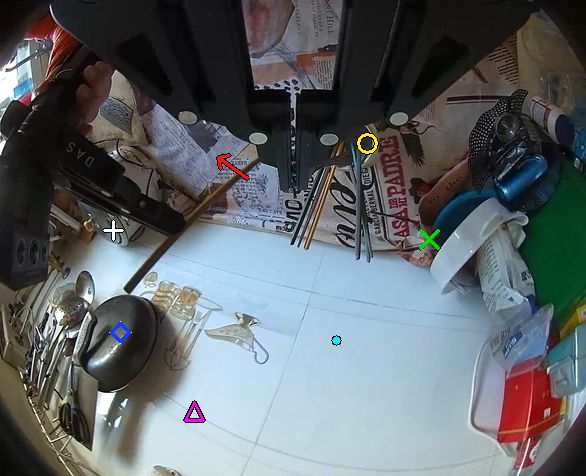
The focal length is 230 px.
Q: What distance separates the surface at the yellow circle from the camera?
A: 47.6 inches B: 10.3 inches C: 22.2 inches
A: B
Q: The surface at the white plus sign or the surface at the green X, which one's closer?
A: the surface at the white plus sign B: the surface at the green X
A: B
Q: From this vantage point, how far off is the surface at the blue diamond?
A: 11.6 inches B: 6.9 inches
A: A
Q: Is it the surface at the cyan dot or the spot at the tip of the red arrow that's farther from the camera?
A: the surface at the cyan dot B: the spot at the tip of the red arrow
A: B
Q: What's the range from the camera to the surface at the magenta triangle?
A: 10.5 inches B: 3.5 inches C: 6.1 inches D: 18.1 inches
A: A
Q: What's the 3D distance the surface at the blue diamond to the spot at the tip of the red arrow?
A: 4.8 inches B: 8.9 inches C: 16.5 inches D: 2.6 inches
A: C
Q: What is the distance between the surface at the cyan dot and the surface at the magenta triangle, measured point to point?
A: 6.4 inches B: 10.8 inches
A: B
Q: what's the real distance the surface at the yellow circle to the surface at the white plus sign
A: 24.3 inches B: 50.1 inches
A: A
